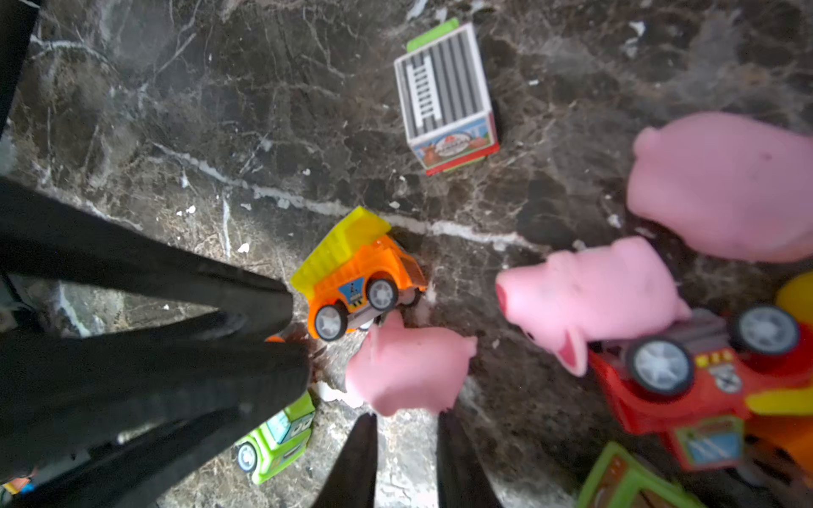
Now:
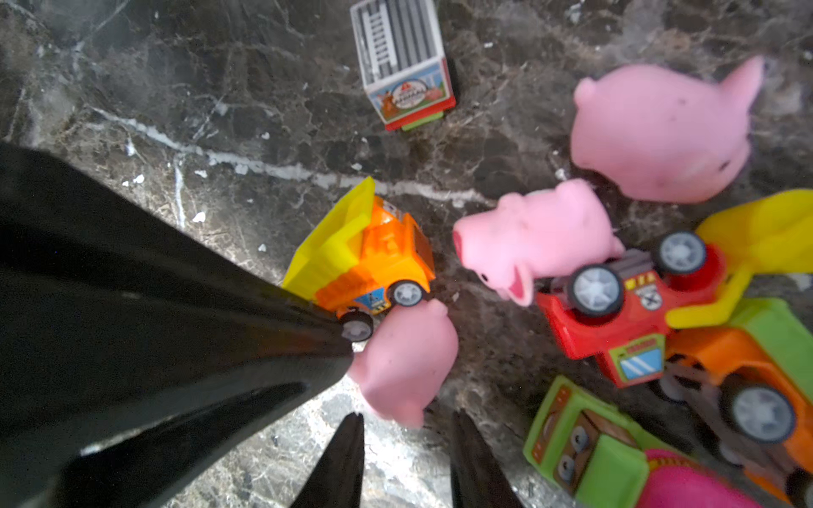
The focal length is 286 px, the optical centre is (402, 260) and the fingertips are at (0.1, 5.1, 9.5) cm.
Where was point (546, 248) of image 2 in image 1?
[601, 313]
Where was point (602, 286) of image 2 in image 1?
[667, 362]
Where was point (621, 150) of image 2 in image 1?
[689, 204]
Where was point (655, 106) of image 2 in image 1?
[733, 161]
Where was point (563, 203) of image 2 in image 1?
[621, 265]
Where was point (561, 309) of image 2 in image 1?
[617, 379]
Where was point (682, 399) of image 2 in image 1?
[762, 485]
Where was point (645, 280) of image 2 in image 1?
[721, 358]
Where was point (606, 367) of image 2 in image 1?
[671, 446]
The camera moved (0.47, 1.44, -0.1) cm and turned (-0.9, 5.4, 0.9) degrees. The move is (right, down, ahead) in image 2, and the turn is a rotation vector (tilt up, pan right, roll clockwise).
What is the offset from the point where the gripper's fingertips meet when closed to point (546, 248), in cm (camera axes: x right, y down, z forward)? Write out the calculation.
In image 1: (601, 313)
Lens distortion: small
Without the rotation = (601, 313) rotated by (0.9, -5.4, -0.9) degrees = (564, 303)
Shift in y = 303 − 248 = 55 px
Pixels from centre = 303 − 260 = 43 px
Depth = (focal length × move down − pixels from centre × move ahead) ÷ shift = (286 × 1.44 − 43 × (-0.1)) ÷ 55 = (411.84 − (-4.3)) ÷ 55 = 416.14 ÷ 55 = 7.6 cm
Right of the camera = (x − centre x) × depth ÷ focal length = (546 − 402) × 7.6 ÷ 286 = 3.8 cm
Down from the camera = (y − centre y) × depth ÷ focal length = (248 − 260) × 7.6 ÷ 286 = -0.3 cm
From the fingertips = (right, down, depth) − fingertips = (3.8, -0.3, 7.6) − (0.1, 5.1, 9.5) = (3.7, -5.4, -1.9) cm
Between the fingers? no
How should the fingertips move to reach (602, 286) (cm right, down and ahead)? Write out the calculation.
In image 1: (667, 362)
Lens distortion: small
Without the rotation = (667, 362) rotated by (0.9, -5.4, -0.9) degrees = (621, 346)
Shift in y = 346 − 286 = 60 px
Pixels from centre = 346 − 260 = 86 px
Depth = (focal length × move down − pixels from centre × move ahead) ÷ shift = (286 × 1.44 − 86 × (-0.1)) ÷ 60 = (411.84 − (-8.6)) ÷ 60 = 420.44 ÷ 60 = 7.0 cm
Right of the camera = (x − centre x) × depth ÷ focal length = (602 − 402) × 7.0 ÷ 286 = 4.9 cm
Down from the camera = (y − centre y) × depth ÷ focal length = (286 − 260) × 7.0 ÷ 286 = 0.6 cm
From the fingertips = (right, down, depth) − fingertips = (4.9, 0.6, 7.0) − (0.1, 5.1, 9.5) = (4.8, -4.5, -2.5) cm
Between the fingers? no
